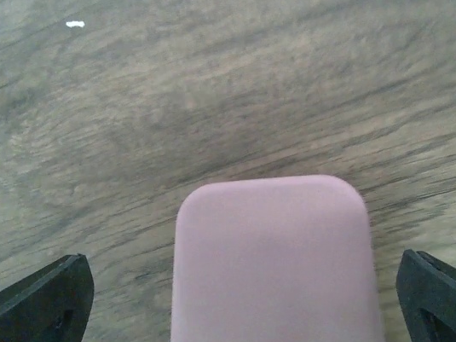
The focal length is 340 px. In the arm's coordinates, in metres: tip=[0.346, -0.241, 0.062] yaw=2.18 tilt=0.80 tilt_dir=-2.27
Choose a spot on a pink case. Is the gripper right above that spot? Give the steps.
Pink case: pixel (274, 276)
Where the gripper would land: (258, 271)
Error right in the picture ≈ 0.006 m
Error up in the picture ≈ -0.002 m
Picture right, in the arm's axes = (cos(yaw), sin(yaw)) = (cos(2.18), sin(2.18)) = (-0.572, 0.820)
Picture up, in the arm's axes = (-sin(yaw), cos(yaw)) = (-0.820, -0.572)
Move = error right * picture right + error up * picture up = 0.006 * (-0.572, 0.820) + (-0.002) * (-0.820, -0.572) = (-0.002, 0.006) m
Target = tip + move = (0.346, -0.241) + (-0.002, 0.006) = (0.344, -0.235) m
Distance to move = sqrt((-0.002)^2 + 0.006^2) = 0.006 m
Lined up (within 0.02 m)? 0.006 < 0.02, so yes
